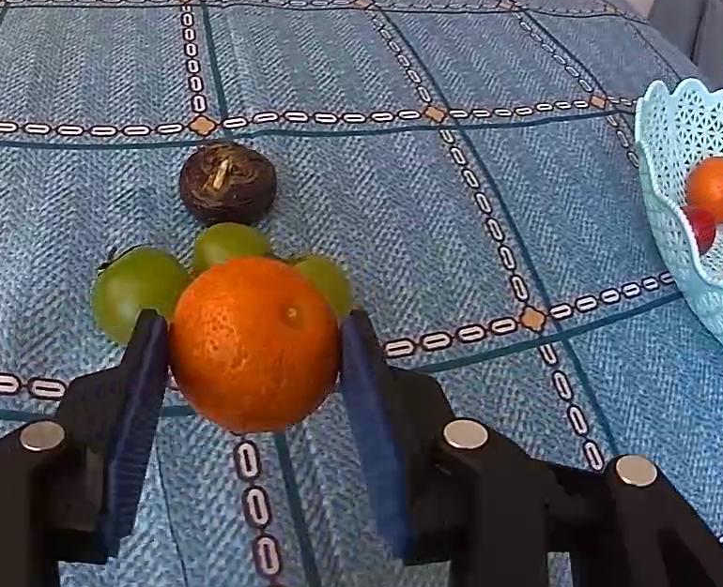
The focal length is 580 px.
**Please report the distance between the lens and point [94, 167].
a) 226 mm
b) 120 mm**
a

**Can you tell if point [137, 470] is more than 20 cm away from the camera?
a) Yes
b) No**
b

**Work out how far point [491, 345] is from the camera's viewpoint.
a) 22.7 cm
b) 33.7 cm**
a

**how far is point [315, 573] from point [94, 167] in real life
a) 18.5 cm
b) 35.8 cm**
a

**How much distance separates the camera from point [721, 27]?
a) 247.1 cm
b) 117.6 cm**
b

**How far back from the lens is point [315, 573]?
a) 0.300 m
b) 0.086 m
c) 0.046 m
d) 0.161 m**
d

